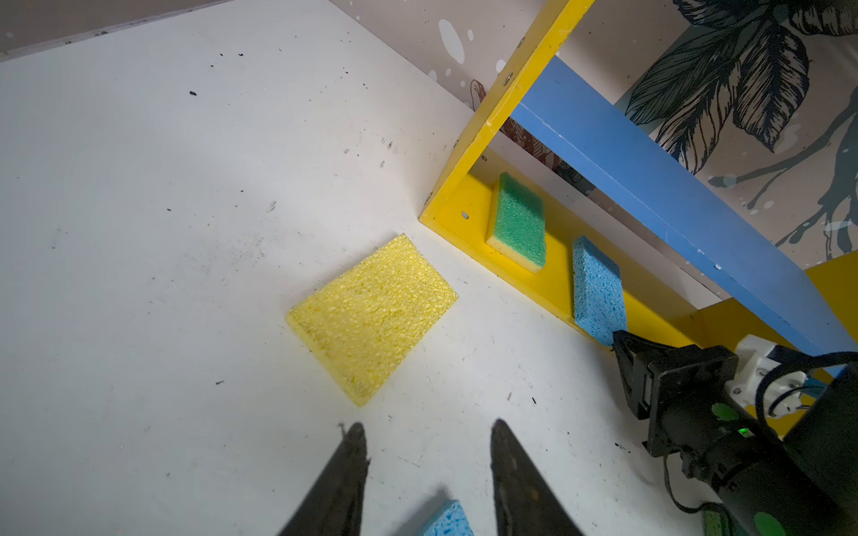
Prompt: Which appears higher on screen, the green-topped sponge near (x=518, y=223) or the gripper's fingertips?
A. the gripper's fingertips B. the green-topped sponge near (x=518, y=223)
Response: B

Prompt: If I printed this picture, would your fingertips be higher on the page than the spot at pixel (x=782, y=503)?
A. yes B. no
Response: A

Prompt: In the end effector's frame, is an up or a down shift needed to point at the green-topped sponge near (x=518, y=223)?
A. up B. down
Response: B

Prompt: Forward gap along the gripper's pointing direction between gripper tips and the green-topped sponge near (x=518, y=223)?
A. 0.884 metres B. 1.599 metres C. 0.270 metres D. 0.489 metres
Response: C

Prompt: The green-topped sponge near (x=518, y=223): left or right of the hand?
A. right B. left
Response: A

